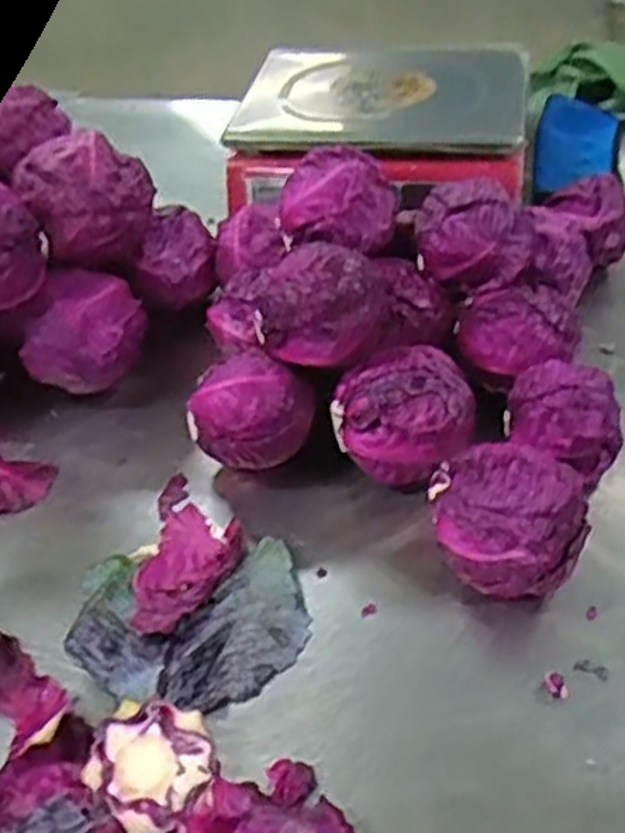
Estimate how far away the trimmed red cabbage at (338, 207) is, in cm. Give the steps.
Edge pixels: (277, 203), (399, 203)
Real span ≈ 10.0 cm
Apparent span = 399 − 277 = 122 px
Focal length ≈ 870 px
Depth = focal length × real span ÷ apparent span = 870 × 10.0 ÷ 122 = 71.3 cm
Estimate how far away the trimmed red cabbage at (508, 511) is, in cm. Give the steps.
Edge pixels: (432, 520), (587, 520)
Real span ≈ 10.2 cm
Apparent span = 587 − 432 = 155 px
Depth = focal length × real span ÷ apparent span = 870 × 10.2 ÷ 155 = 57.3 cm
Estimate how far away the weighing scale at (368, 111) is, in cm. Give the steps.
Edge pixels: (221, 134), (527, 116)
Real span ≈ 32.5 cm
Apparent span = √((527 − 221)² + (134 − 116)²) = 307 px
Depth = focal length × real span ÷ apparent span = 870 × 32.5 ÷ 307 = 92.1 cm
